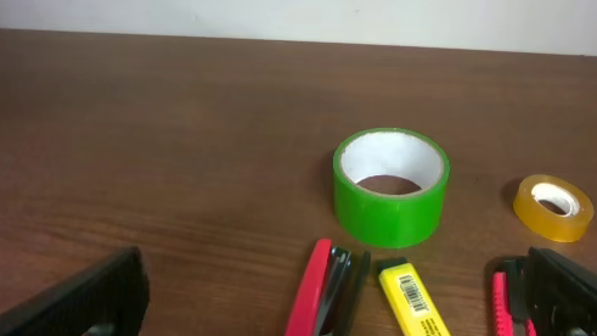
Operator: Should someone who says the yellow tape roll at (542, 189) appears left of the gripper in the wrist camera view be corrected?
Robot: yes
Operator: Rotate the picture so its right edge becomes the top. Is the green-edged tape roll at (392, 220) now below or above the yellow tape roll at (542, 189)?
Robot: below
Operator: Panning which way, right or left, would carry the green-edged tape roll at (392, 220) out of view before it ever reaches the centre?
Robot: left
